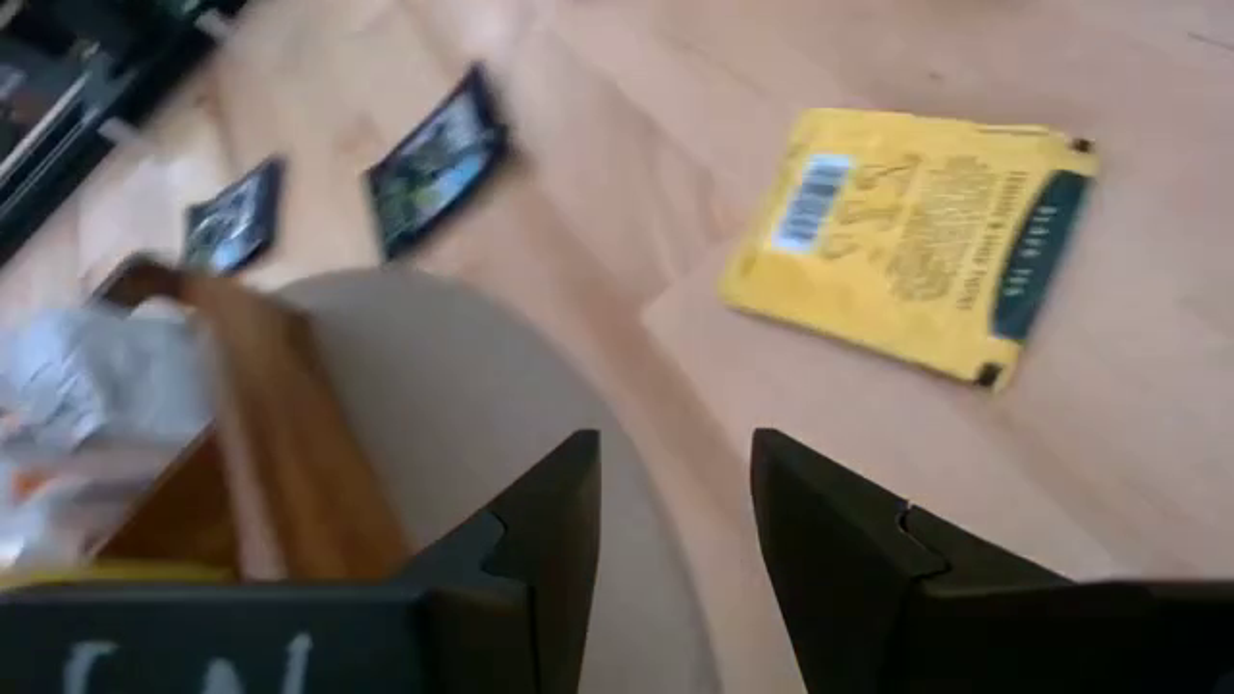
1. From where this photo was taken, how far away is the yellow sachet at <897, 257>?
6.1 in
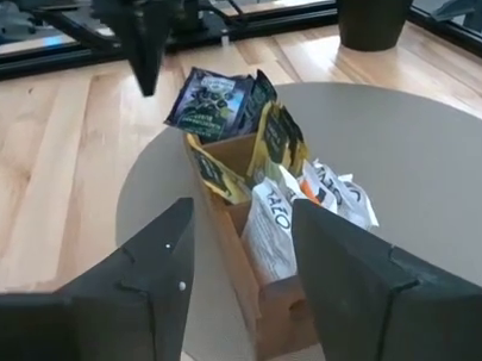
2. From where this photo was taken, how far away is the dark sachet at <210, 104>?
13.2 in
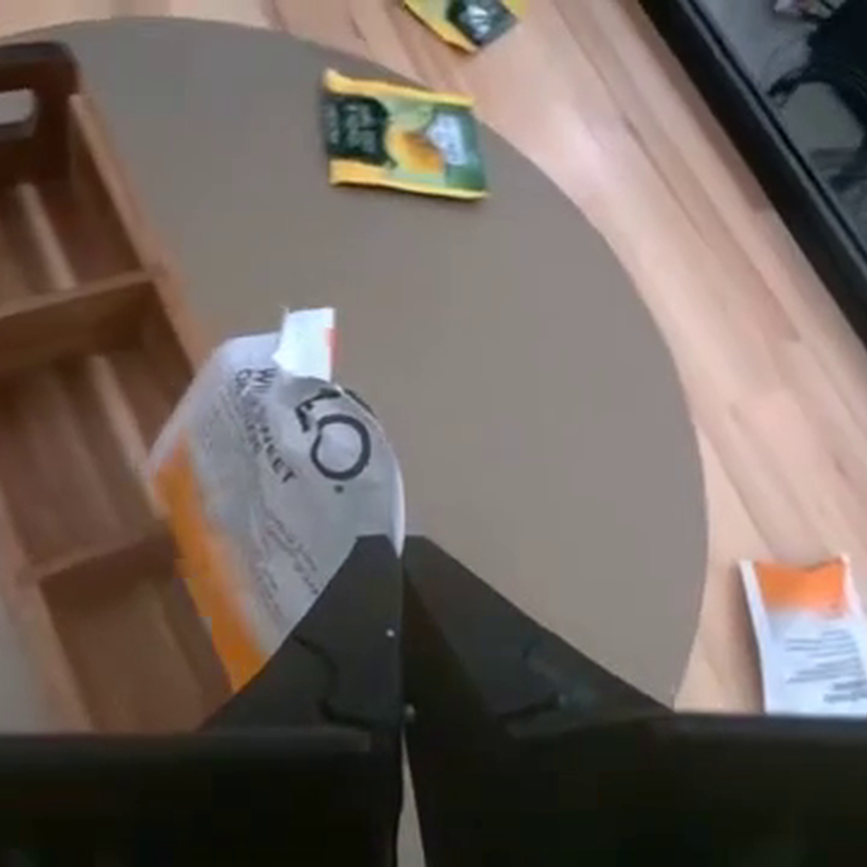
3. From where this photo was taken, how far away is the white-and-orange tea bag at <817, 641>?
12.6 in
